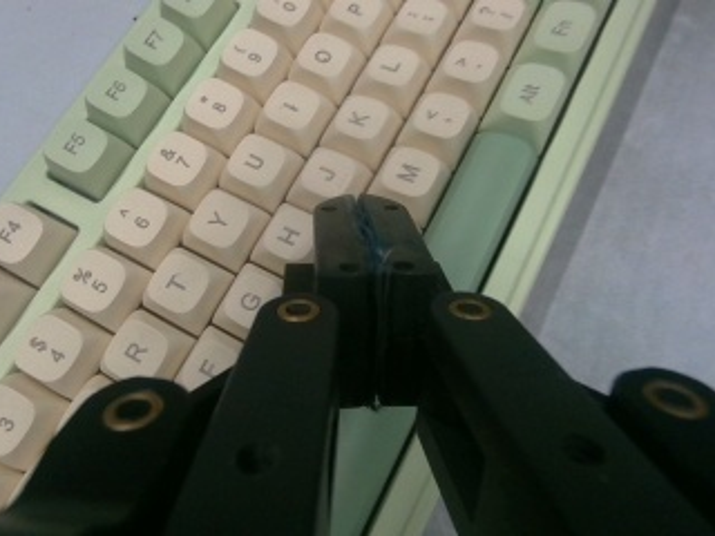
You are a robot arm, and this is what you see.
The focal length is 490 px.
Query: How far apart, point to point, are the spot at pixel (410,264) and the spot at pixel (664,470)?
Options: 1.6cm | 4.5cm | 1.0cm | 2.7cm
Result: 4.5cm
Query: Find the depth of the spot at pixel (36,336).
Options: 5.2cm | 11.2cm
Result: 11.2cm
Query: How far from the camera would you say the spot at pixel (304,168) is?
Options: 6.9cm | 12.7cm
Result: 12.7cm
